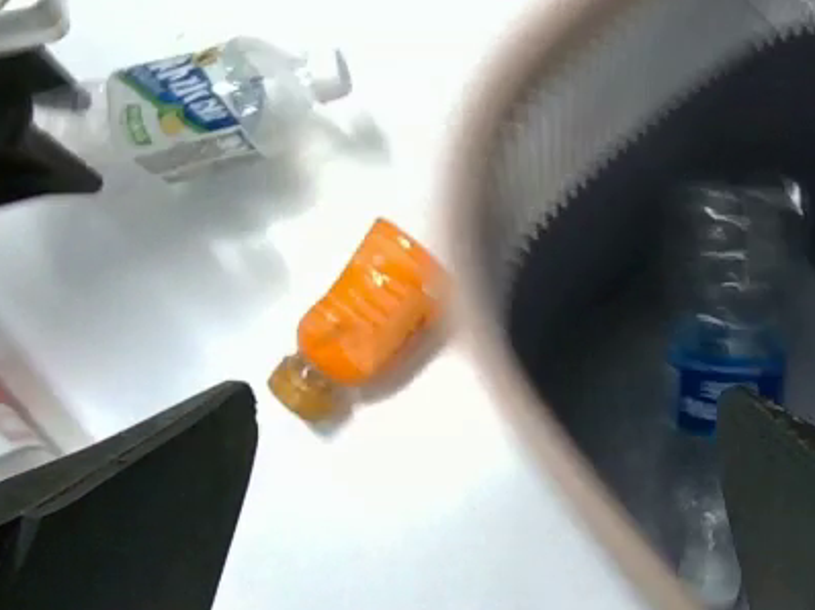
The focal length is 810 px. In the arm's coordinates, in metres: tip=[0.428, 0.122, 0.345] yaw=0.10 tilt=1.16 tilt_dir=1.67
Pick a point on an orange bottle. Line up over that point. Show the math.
Orange bottle: pixel (383, 299)
Where the gripper would land: (499, 494)
Offset right in the picture ≈ -0.063 m
Offset up in the picture ≈ 0.098 m
Picture right, in the arm's axes = (cos(yaw), sin(yaw)) = (cos(0.10), sin(0.10)) = (0.995, 0.100)
Picture up, in the arm's axes = (-sin(yaw), cos(yaw)) = (-0.100, 0.995)
Move = offset right × picture right + offset up × picture up = -0.063 × (0.995, 0.100) + 0.098 × (-0.100, 0.995) = (-0.072, 0.091) m
Target = tip + move = (0.428, 0.122) + (-0.072, 0.091) = (0.356, 0.213) m
Distance to move = √((-0.072)² + 0.091²) = 0.116 m
Lined up before the move (within 0.02 m)? 0.116 ≥ 0.02, so no
